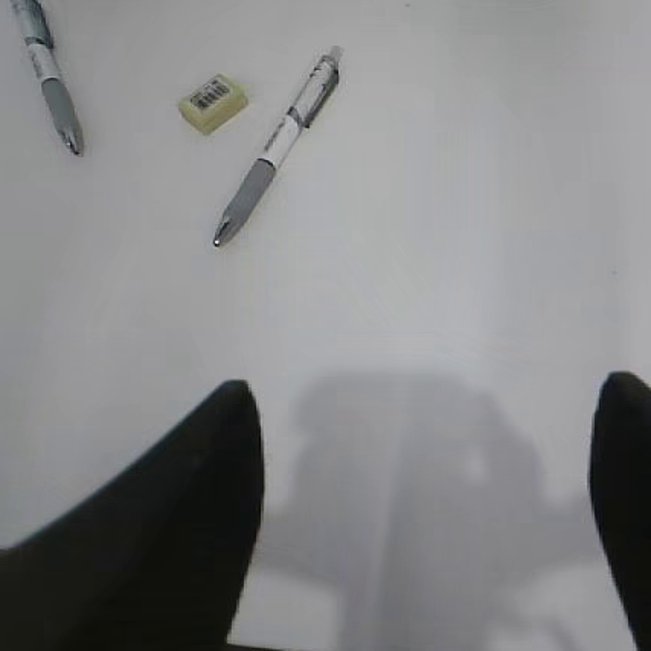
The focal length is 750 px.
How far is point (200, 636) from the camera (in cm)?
9.3
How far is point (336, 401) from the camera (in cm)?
34.3
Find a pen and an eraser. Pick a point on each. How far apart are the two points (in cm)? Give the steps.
Pen: pixel (279, 144), depth ≈ 40.5 cm
Eraser: pixel (209, 104), depth ≈ 41.4 cm
Gap in the image plane ≈ 4.7 cm
Depth gap = 41.4 − 40.5 = 0.9 cm
Total distance = √(gap in the image plane² + depth gap²) = √(4.7² + 0.9²) = 4.8 cm
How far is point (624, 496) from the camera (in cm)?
10.5
